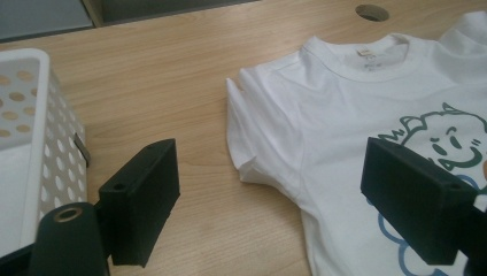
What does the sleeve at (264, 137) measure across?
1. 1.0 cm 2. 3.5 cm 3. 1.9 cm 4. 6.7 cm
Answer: 4
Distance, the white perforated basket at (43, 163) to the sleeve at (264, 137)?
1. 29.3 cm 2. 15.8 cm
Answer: 2
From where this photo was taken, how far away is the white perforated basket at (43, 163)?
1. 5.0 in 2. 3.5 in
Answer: 1
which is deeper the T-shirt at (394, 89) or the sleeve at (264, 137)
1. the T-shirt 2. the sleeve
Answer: 1
